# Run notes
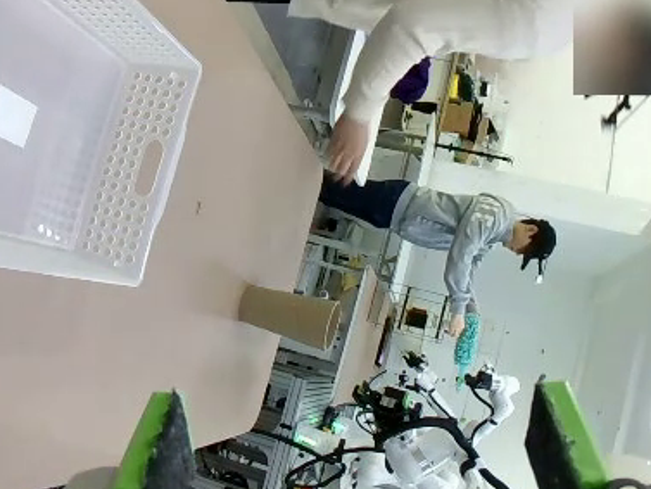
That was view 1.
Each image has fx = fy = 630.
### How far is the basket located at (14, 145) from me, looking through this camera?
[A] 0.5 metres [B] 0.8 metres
A

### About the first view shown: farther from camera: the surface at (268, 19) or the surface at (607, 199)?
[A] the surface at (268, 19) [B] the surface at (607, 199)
B

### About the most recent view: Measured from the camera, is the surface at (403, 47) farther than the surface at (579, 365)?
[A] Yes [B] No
B

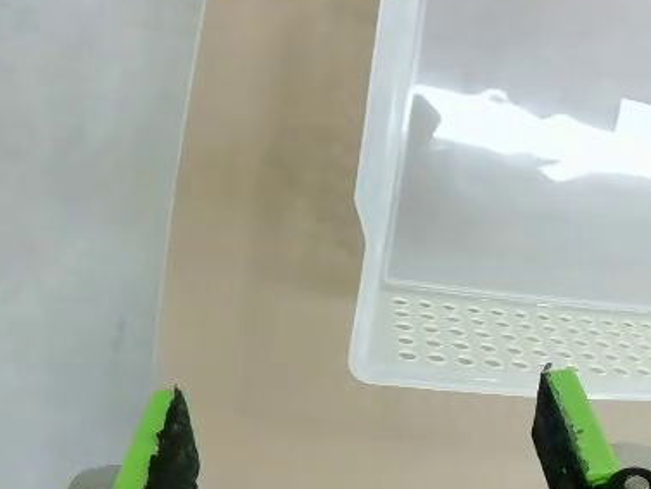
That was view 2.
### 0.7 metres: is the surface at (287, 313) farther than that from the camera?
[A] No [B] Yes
A

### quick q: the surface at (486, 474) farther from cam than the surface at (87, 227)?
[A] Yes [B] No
B

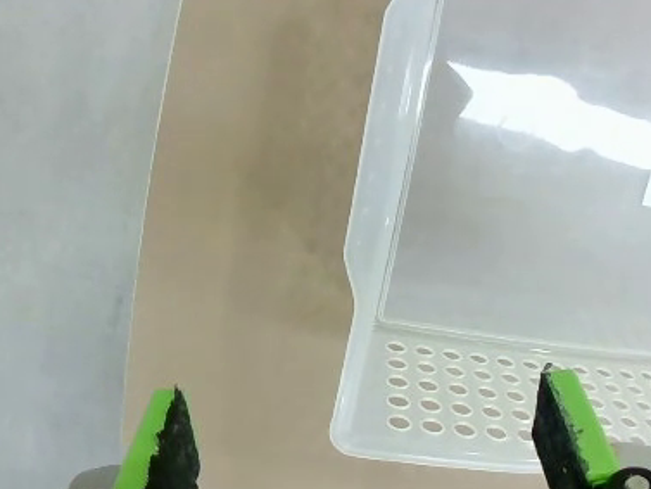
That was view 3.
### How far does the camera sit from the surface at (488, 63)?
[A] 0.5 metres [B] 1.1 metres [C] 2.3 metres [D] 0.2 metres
D

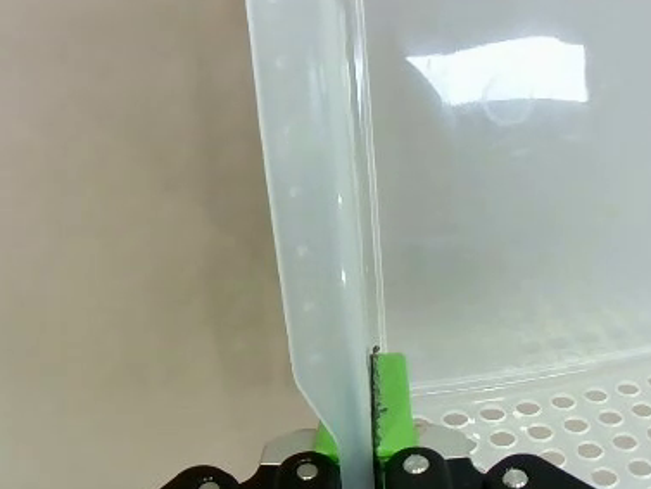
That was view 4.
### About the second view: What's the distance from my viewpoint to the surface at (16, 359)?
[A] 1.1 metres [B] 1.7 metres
A

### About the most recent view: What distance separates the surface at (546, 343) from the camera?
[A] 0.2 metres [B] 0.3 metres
A

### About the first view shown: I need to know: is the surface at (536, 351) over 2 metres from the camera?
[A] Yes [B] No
A

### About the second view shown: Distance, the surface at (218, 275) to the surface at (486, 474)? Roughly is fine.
0.2 metres

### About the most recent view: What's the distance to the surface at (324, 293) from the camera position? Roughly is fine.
0.1 metres

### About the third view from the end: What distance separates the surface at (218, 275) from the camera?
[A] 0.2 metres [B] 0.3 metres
B

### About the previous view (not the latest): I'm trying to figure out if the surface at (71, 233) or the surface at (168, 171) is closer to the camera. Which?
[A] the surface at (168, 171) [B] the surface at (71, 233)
A

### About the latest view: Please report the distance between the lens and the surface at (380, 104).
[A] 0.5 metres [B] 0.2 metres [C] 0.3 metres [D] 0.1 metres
B

